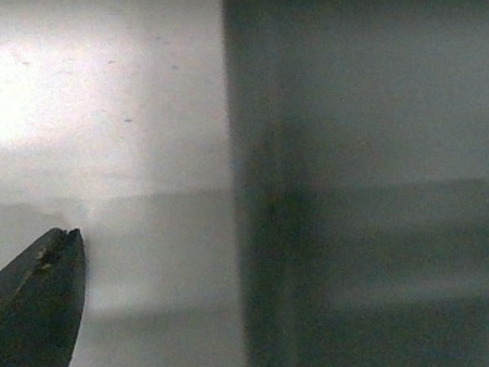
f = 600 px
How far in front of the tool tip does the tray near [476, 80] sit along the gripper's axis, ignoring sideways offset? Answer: 0.024 meters along the approach axis.
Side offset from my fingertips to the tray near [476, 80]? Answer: Best guess: 0.030 meters right.
